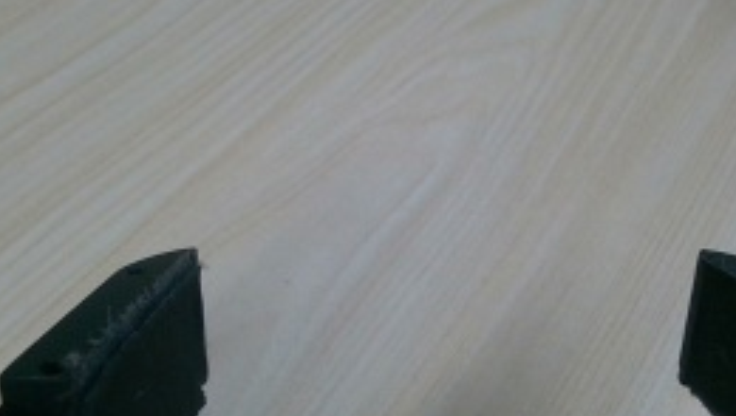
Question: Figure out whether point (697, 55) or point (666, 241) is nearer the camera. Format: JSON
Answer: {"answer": "point (666, 241)"}

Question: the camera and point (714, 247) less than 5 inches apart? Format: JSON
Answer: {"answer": false}

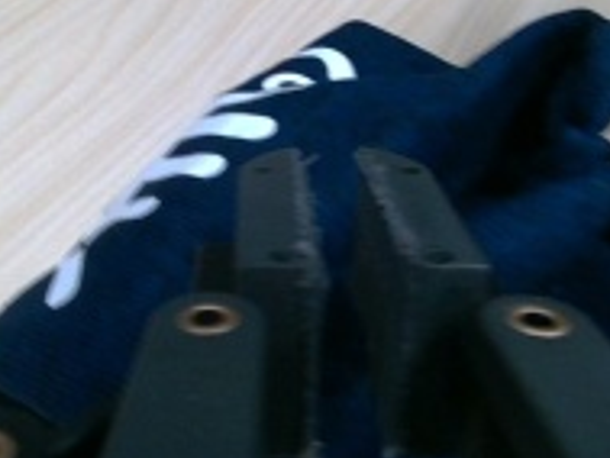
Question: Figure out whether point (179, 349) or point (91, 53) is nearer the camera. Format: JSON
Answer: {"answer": "point (179, 349)"}

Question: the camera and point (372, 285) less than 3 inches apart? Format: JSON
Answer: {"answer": false}

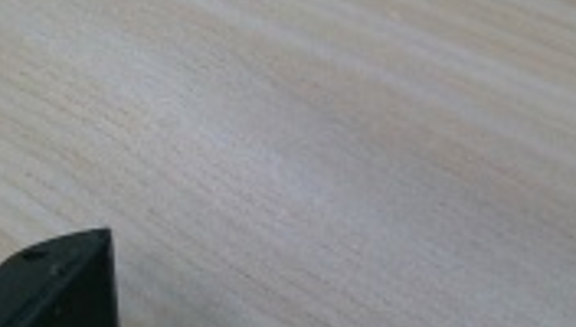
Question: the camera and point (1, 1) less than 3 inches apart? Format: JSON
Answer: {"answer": false}

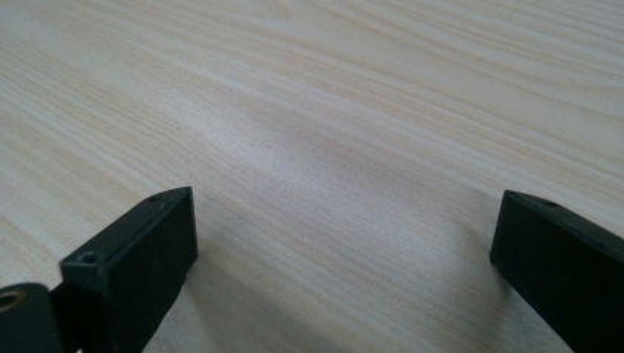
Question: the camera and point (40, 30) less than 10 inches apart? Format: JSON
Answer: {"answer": true}

